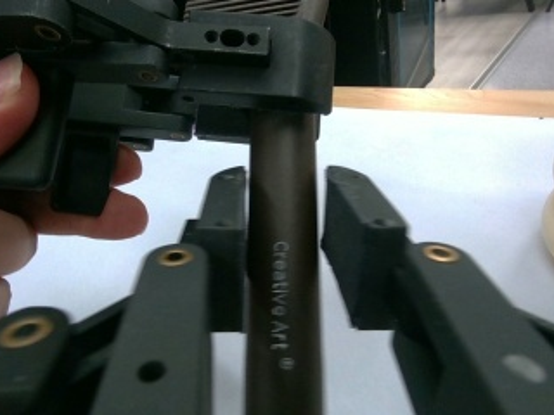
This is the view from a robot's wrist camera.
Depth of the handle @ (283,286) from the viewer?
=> Approximately 8.3 cm.
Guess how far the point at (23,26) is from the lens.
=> Approximately 7.6 cm.
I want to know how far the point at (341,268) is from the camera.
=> Approximately 8.6 cm.
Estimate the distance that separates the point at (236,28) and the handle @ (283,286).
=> Approximately 5.7 cm.
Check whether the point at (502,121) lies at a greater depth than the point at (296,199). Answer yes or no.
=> Yes.
